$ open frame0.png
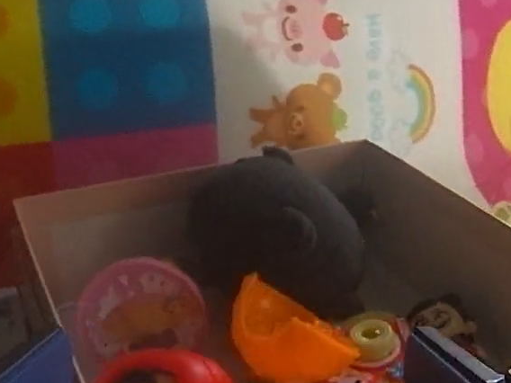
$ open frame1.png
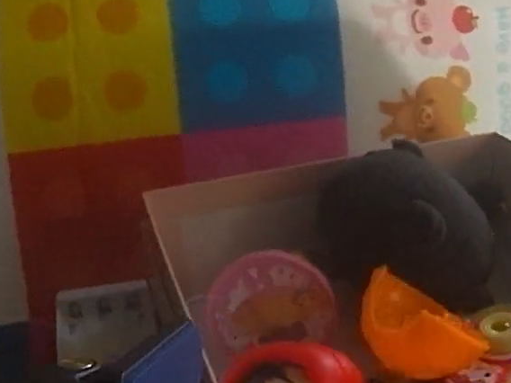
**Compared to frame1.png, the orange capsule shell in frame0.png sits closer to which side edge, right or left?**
left

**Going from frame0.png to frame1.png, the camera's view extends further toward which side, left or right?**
left

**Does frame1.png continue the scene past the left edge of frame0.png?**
yes

